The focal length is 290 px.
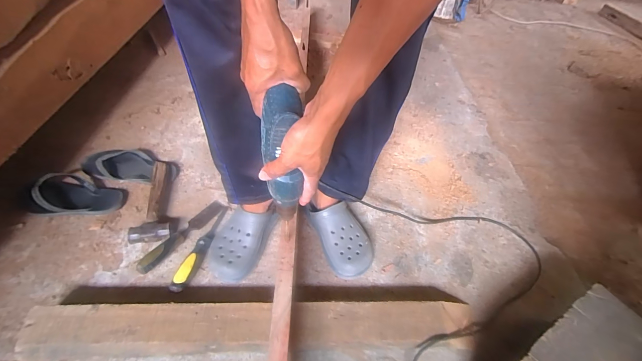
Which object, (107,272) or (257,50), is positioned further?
(107,272)

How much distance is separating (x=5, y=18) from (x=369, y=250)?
0.94 meters

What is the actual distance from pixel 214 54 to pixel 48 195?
64.5cm

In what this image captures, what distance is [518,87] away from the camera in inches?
57.30

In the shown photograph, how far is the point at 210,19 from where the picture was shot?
0.38m

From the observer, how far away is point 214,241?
2.224 feet

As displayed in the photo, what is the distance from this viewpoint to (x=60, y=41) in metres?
0.78

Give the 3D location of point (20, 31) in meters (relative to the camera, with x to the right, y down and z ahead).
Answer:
(-0.681, -0.337, 0.677)

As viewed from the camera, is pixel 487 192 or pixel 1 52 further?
pixel 487 192

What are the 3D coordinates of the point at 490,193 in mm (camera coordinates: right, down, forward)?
(521, 42, 901)

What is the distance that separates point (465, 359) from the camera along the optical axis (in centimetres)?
59.0

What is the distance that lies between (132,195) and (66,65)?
0.39m

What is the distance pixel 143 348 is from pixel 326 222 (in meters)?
0.43

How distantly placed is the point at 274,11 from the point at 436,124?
3.024 feet

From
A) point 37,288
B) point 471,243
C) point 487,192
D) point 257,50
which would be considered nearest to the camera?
point 257,50

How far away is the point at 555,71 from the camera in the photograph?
1587 mm

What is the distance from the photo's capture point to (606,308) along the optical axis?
547 mm

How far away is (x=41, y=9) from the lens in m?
0.72

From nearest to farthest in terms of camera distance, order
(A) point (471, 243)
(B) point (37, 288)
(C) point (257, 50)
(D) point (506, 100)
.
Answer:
(C) point (257, 50), (B) point (37, 288), (A) point (471, 243), (D) point (506, 100)

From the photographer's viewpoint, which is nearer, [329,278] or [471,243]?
[329,278]

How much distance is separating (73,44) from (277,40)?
31.97 inches

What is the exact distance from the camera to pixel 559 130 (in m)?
1.27

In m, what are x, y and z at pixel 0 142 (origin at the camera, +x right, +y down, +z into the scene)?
(-0.691, -0.082, 0.640)
